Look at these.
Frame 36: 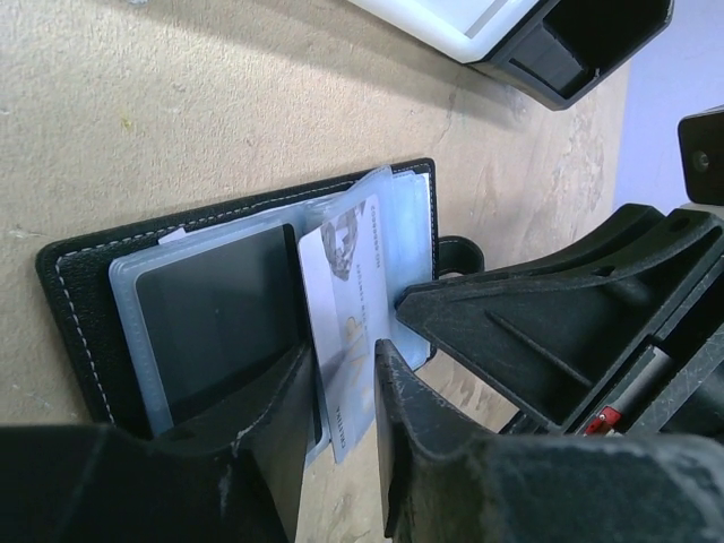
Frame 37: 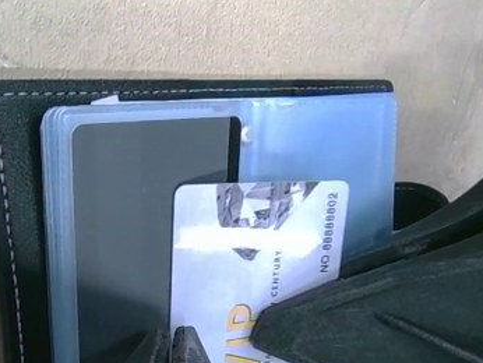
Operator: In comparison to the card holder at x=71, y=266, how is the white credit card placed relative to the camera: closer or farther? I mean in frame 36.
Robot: farther
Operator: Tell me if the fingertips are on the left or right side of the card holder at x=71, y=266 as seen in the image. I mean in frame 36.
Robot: right
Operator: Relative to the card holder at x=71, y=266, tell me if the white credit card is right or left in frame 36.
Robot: right
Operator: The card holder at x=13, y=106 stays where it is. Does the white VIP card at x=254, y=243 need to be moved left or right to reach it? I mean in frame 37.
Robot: left
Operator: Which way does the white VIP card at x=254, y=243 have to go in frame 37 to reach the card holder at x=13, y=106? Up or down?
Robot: up
